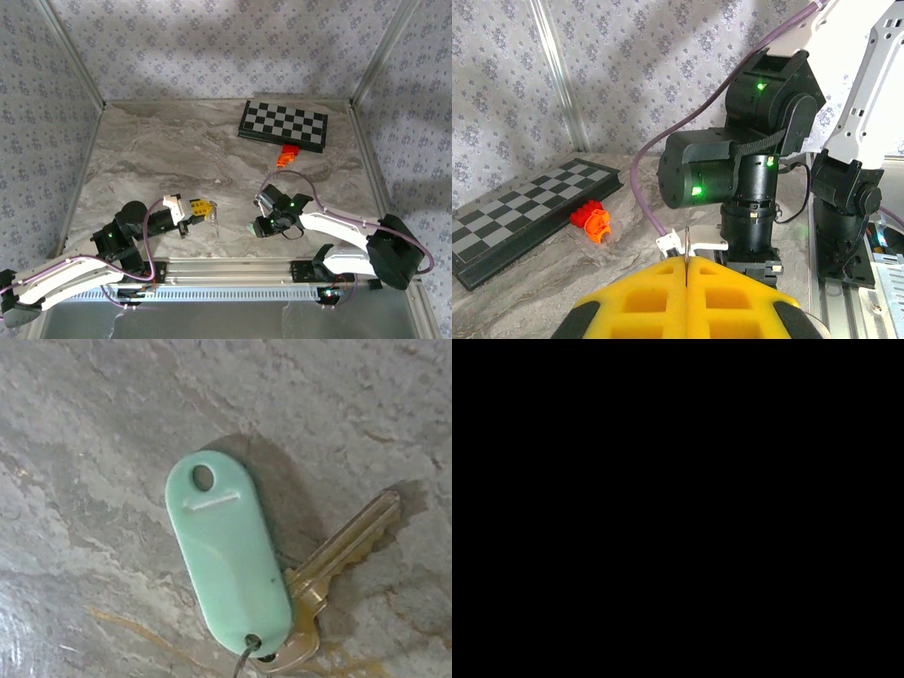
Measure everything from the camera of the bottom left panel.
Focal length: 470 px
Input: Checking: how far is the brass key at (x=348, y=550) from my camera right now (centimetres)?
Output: 10
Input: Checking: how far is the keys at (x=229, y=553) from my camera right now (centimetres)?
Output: 11
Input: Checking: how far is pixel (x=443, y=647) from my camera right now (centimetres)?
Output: 10
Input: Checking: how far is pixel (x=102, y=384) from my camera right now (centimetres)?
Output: 11
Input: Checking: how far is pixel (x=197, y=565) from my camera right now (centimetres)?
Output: 11
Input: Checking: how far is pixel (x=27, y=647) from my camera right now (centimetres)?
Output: 15
